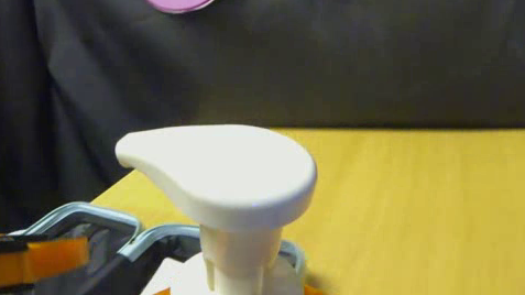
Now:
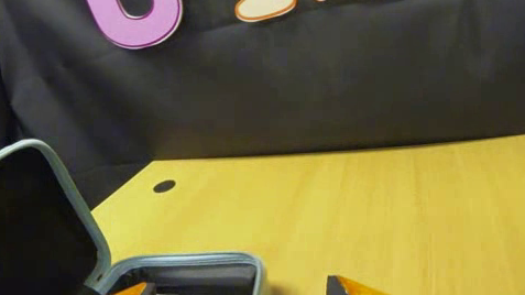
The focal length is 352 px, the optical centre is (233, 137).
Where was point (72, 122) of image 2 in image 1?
[109, 85]
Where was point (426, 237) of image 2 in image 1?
[468, 226]
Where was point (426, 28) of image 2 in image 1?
[481, 7]
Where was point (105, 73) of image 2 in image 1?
[145, 36]
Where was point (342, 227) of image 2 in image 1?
[383, 209]
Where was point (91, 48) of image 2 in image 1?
[132, 12]
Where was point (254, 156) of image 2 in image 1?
[296, 129]
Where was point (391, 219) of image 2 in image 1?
[433, 205]
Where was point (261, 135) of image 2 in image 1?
[304, 108]
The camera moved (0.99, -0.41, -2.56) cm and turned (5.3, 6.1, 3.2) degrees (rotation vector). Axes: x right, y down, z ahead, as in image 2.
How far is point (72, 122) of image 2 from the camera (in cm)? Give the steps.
Match in image 1: (109, 85)
Lens distortion: too large to triangulate
Depth by eye ≈ 100.9 cm
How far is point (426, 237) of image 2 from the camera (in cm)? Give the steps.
Match in image 1: (468, 226)
Lens distortion: too large to triangulate
Depth by eye ≈ 45.5 cm
